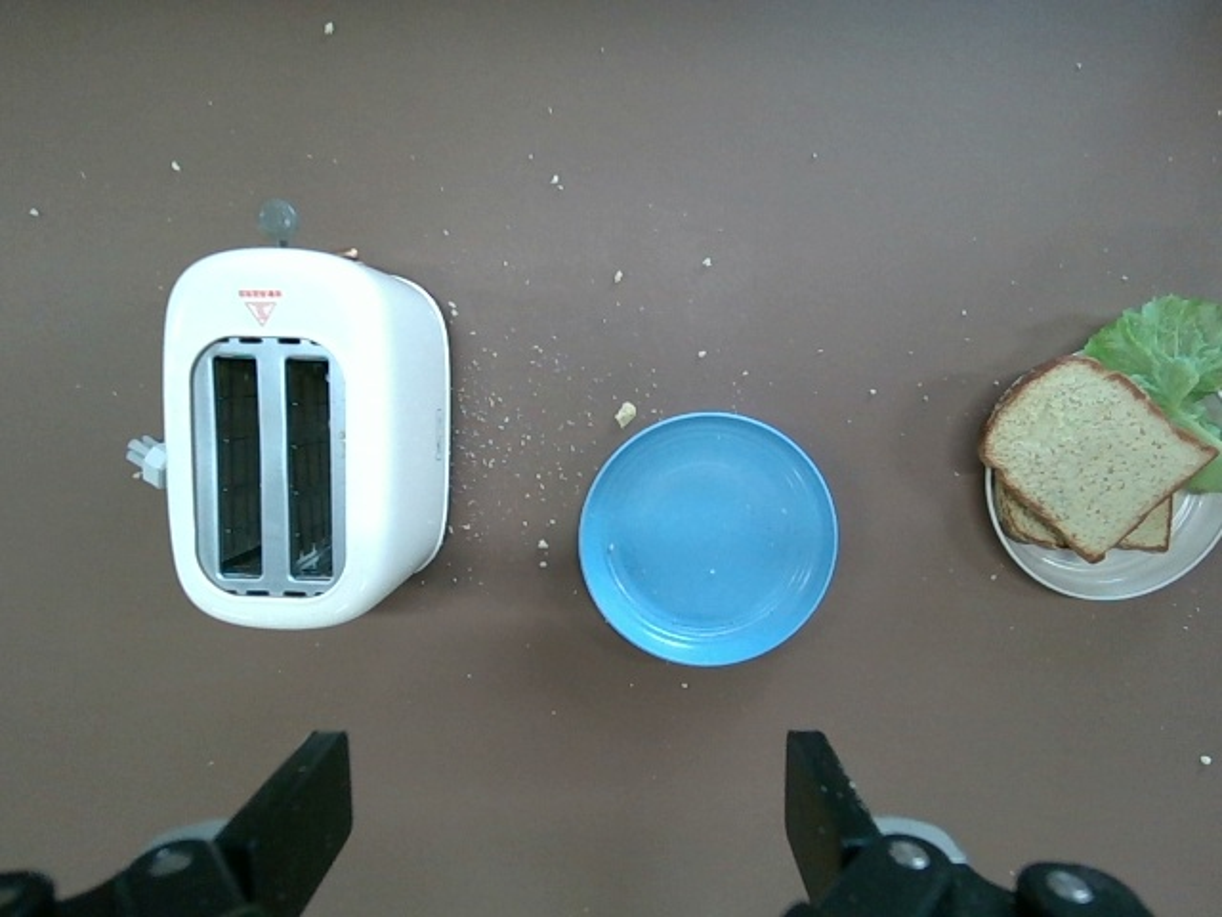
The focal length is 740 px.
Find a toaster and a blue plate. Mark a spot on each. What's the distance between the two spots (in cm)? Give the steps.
Toaster: at (298, 467), depth ≈ 44.0 cm
Blue plate: at (707, 539), depth ≈ 58.6 cm
Gap across the image ≈ 26.7 cm
Depth gap = 58.6 - 44.0 = 14.6 cm
Distance = √(gap across the image² + depth gap²) = √(26.7² + 14.6²) = 30.4 cm
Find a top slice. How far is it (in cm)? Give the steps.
Position in the image: (1075, 440)
Edge pixels: (1028, 507), (1142, 392)
Apparent size = √((1142 - 1028)² + (507 - 392)²) = 162 px
True size ≈ 10.9 cm
Distance = focal length · true size / apparent size = 740 · 10.9 / 162 = 49.8 cm
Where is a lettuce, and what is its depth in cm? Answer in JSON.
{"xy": [1165, 344], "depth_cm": 52.1}
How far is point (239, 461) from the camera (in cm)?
45.1
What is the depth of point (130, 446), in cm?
56.3
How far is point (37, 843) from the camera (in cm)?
62.3
